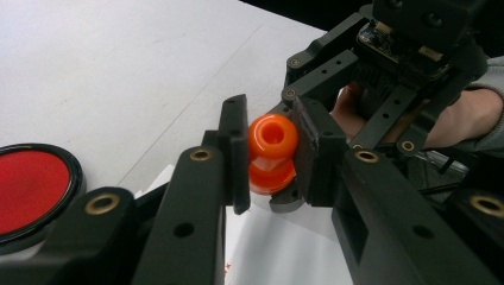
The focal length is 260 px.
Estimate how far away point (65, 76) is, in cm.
23.2
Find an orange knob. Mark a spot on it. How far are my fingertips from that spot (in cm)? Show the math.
Where the fingertips would meet: pixel (263, 131), depth ≈ 10.8 cm
Orange knob: pixel (271, 130), depth ≈ 10.1 cm
Forward = object depth - fingertip depth = 10.1 - 10.8 = -0.7 cm
Right of the fingertips ≈ 0.3 cm
Down from the fingertips ≈ 0.0 cm
Straight-line distance = sqrt(forward^2 + right^2 + down^2) = sqrt((-0.7)^2 + 0.3^2 + 0.0^2) = 0.8 cm
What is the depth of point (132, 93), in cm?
23.7
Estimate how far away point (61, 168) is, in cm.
16.3
